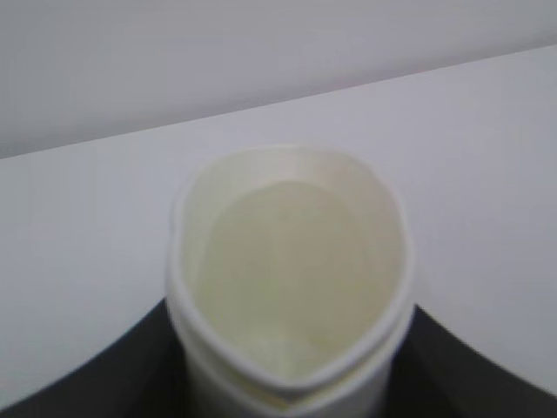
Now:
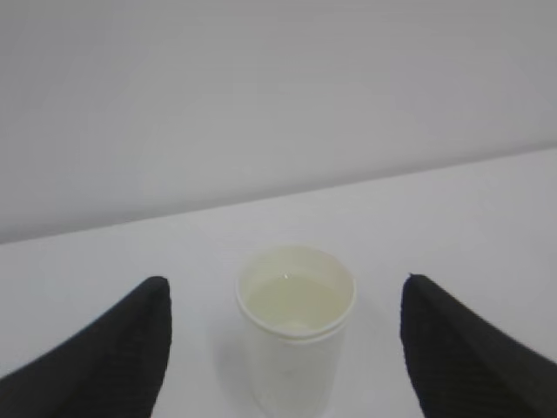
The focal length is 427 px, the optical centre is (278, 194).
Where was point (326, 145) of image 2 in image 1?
[296, 22]
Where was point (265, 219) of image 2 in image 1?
[216, 133]
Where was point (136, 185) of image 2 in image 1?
[4, 89]
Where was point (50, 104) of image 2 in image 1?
out of view
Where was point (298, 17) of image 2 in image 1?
out of view
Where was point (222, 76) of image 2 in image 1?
out of view
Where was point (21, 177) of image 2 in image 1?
out of view
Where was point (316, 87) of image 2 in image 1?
out of view
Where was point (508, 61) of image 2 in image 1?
out of view
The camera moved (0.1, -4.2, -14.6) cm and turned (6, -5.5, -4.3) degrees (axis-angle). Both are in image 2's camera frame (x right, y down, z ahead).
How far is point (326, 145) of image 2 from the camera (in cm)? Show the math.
In image 1: (296, 22)
Lens distortion: small
Without the rotation = (296, 22) rotated by (-6, 5.5, 4.3) degrees = (347, 74)
Disparity in y = 74 - 145 = -71 px
Pixels from centre = 74 - 194 = -120 px
Depth = (focal length × move down - pixels from centre × move ahead) / disparity = (427 × (-4.2) - (-120) × (-14.6)) / (-71) = (-1793.4 - 1752) / (-71) = -3545.4 / (-71) = 49.9 cm
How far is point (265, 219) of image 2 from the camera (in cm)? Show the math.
In image 1: (216, 133)
Lens distortion: small
Without the rotation = (216, 133) rotated by (-6, 5.5, 4.3) degrees = (261, 176)
Disparity in y = 176 - 219 = -43 px
Pixels from centre = 176 - 194 = -18 px
Depth = (focal length × move down - pixels from centre × move ahead) / disparity = (427 × (-4.2) - (-18) × (-14.6)) / (-43) = (-1793.4 - 262.8) / (-43) = -2056.2 / (-43) = 47.8 cm
